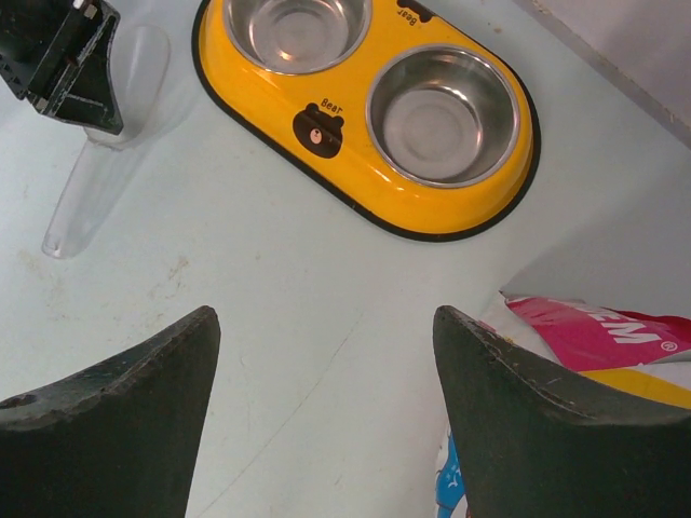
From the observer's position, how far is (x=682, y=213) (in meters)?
0.47

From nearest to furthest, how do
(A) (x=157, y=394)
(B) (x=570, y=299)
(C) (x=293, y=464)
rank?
(A) (x=157, y=394), (C) (x=293, y=464), (B) (x=570, y=299)

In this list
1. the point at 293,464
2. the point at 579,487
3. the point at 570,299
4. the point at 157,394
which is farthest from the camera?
the point at 570,299

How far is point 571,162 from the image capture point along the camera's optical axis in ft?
1.55

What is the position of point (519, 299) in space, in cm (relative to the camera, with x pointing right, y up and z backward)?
(15.8, -3.7, -42.8)

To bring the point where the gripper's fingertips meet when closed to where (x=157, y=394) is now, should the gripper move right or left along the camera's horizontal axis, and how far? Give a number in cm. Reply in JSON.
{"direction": "left", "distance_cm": 3.2}

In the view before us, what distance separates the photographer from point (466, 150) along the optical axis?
0.46 m

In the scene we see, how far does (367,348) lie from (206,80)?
30.8 centimetres

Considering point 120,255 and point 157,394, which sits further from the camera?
point 120,255

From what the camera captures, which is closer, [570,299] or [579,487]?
[579,487]

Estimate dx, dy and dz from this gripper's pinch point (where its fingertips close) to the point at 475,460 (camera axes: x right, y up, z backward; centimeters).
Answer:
(3.7, -2.9, 4.0)

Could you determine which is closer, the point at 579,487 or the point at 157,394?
the point at 579,487

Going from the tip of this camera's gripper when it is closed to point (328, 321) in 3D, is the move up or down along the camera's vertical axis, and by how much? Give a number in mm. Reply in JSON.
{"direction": "down", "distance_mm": 39}

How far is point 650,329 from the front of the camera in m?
0.27

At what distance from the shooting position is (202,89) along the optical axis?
1.520 feet

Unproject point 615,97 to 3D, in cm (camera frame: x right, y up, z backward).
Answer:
(28.0, 16.7, -49.0)

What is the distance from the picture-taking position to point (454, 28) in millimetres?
439

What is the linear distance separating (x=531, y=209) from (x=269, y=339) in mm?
282

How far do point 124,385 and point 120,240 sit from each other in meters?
0.39

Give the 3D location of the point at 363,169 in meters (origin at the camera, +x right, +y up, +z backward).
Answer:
(0.016, 0.080, -0.420)

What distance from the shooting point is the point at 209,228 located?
0.44 m

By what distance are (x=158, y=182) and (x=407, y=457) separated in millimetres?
345

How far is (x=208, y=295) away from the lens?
427 mm

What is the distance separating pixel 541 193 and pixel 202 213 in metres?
0.33

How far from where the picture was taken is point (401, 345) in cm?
42.9

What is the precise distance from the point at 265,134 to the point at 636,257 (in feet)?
1.25

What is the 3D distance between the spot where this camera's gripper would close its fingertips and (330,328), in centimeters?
28.3
